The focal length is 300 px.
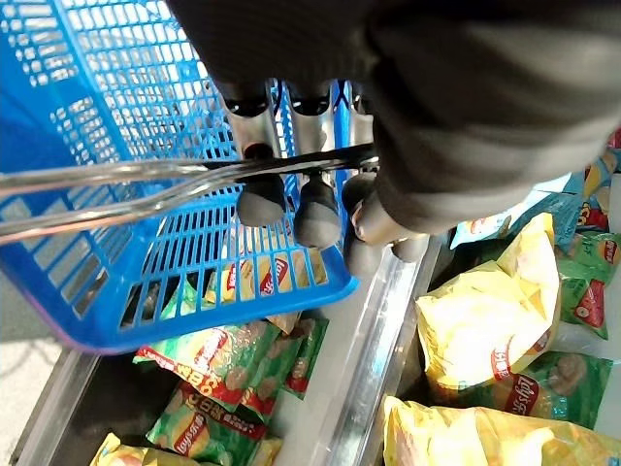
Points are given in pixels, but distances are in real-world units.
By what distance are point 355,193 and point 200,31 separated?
0.269ft

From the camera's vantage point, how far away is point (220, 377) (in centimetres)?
52.3

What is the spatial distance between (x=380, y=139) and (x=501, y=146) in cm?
3.0

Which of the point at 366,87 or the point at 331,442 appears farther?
the point at 331,442

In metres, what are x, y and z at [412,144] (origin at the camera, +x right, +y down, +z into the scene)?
(0.022, -0.024, 0.070)

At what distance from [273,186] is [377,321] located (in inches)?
9.48

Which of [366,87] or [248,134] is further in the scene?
[248,134]

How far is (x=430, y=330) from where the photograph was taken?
34.7 centimetres

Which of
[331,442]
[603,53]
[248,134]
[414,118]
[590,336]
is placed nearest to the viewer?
[603,53]

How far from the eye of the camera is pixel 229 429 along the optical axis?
56.4cm

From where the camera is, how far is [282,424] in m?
0.583

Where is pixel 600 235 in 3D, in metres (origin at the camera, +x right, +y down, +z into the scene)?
(0.437, -0.023, 0.471)

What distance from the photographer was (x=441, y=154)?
0.067 metres

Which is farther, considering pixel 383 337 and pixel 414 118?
pixel 383 337

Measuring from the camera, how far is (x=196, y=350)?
1.681 feet

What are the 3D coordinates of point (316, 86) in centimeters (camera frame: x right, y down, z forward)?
(0.0, -5.7, 10.7)

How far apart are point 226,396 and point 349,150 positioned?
0.529 metres

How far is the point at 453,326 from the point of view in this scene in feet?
1.138

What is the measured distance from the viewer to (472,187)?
0.072 meters

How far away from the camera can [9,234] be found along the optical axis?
10.1 centimetres

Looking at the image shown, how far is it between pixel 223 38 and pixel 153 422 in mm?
684

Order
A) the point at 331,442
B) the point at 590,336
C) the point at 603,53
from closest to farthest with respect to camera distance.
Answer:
the point at 603,53 → the point at 331,442 → the point at 590,336

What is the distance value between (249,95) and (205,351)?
1.637 feet
